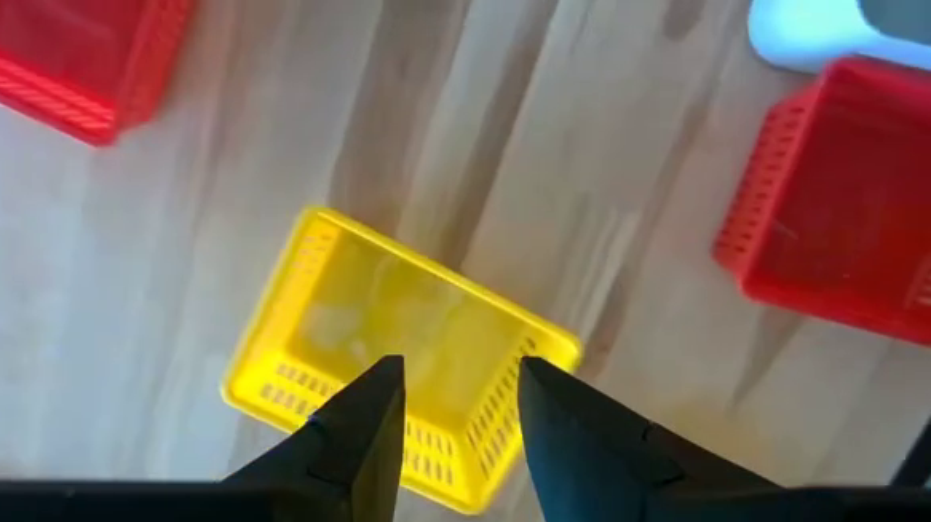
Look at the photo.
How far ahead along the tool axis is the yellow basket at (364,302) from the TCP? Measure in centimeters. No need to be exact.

19 cm.

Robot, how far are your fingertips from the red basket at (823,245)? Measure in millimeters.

298 mm.

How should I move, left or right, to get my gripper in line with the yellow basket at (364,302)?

Left.

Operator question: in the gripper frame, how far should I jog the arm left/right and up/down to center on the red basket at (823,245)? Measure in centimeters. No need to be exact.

Right by 22 cm / down by 2 cm.

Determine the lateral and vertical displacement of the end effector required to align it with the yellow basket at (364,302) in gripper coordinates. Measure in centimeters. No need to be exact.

Left by 5 cm / down by 6 cm.

